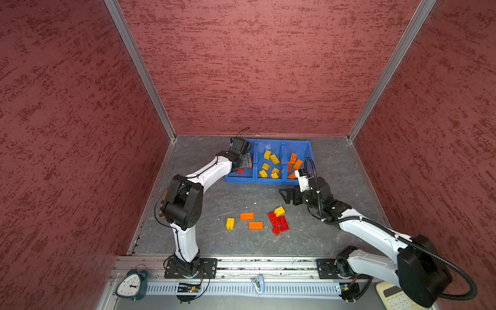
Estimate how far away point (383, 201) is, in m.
0.99
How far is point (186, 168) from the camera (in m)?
1.08
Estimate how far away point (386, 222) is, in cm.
93.6
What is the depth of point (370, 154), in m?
1.09
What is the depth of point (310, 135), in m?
1.27
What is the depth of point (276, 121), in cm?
117.7
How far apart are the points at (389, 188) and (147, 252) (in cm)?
117.3
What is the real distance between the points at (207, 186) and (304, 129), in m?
0.85
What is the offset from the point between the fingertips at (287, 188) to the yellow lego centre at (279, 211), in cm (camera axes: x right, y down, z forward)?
-2.8, 11.8, 3.7
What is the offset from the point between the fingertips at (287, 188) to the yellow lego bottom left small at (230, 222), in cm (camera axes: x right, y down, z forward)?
-25.9, 15.8, 0.5
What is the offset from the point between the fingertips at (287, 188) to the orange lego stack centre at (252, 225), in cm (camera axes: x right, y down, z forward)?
-15.9, 17.5, 1.4
